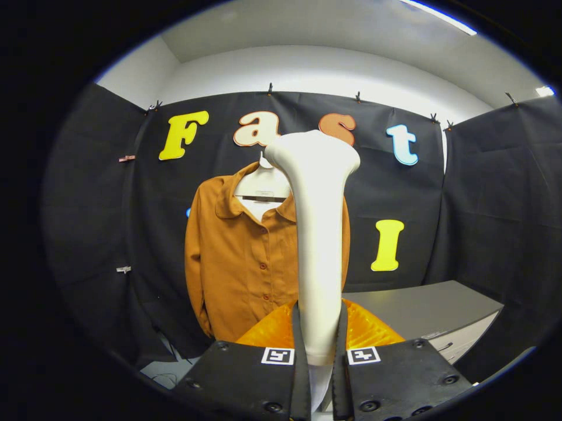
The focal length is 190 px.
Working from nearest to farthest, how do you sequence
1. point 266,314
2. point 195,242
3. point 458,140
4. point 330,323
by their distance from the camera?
point 330,323 < point 266,314 < point 195,242 < point 458,140

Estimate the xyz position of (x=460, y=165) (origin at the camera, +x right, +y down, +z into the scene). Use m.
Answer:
(0.965, -0.318, 0.683)

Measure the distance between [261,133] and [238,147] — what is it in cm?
13.9

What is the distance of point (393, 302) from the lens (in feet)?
1.456

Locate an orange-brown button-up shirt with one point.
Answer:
(241, 263)

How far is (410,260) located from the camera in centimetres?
82.4

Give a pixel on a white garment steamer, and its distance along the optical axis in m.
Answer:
(317, 233), 0.111 m

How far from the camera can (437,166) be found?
79.8 cm

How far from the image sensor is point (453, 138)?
72.4 cm

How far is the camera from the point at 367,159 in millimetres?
844

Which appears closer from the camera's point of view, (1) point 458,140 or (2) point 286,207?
(2) point 286,207

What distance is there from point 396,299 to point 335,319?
53.7cm

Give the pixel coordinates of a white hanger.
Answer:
(263, 183)

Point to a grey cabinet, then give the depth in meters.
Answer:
[428, 310], 0.347 meters

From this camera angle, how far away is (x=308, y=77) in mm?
888

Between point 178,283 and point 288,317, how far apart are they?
1.014 meters

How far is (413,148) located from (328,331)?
1103 millimetres

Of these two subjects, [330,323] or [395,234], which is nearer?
[330,323]

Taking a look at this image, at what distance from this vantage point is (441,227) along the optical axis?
0.782m

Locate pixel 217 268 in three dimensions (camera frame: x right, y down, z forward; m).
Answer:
(-0.171, 0.167, 0.459)

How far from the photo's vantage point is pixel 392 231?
0.833 m
